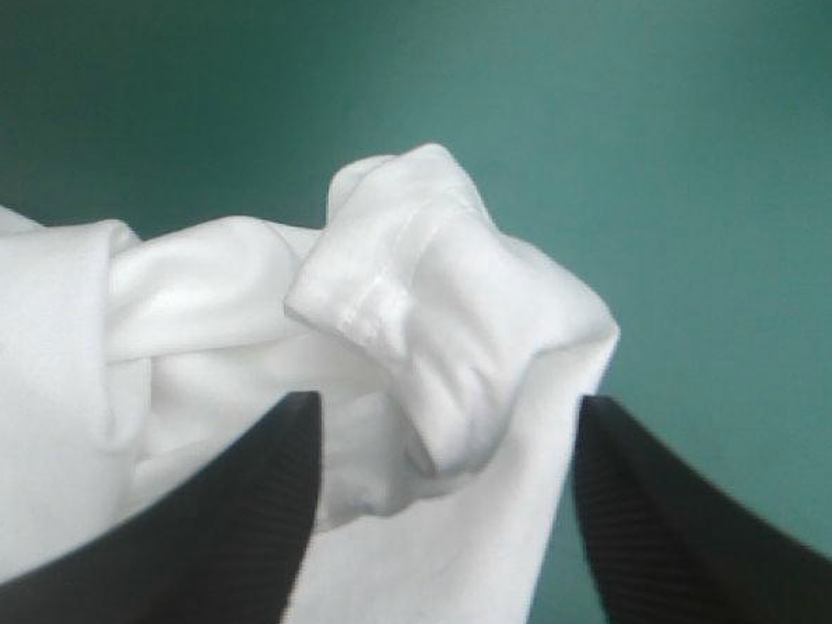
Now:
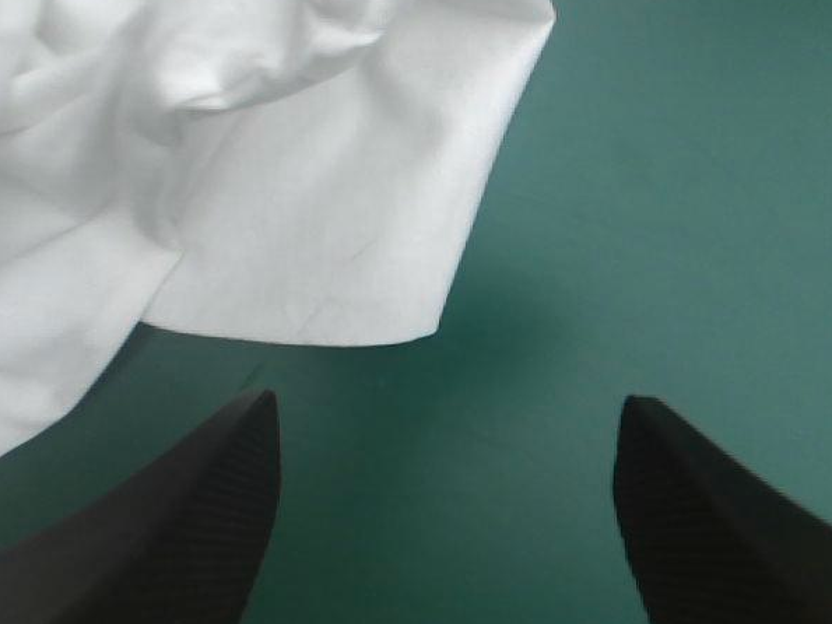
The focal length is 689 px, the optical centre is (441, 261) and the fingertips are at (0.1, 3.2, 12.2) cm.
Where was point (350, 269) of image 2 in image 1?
[438, 582]
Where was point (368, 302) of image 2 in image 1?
[457, 616]
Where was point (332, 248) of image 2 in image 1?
[420, 562]
